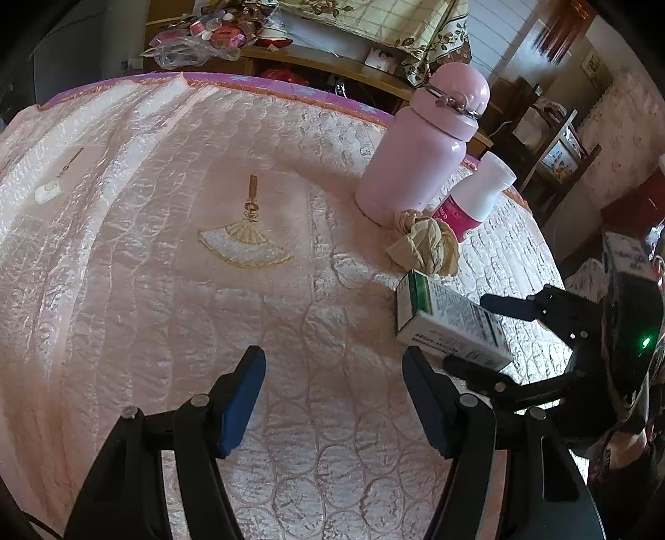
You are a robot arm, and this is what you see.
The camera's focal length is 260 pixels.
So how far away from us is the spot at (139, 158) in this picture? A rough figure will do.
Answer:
About 0.18 m.
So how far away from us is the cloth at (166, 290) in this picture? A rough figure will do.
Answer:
About 0.14 m.
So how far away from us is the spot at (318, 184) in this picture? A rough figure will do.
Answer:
About 0.24 m.
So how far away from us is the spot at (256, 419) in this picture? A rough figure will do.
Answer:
About 0.13 m.
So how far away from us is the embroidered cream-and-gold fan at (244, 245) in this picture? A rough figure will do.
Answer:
About 0.18 m.
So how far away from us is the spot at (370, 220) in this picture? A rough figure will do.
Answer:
About 0.23 m.
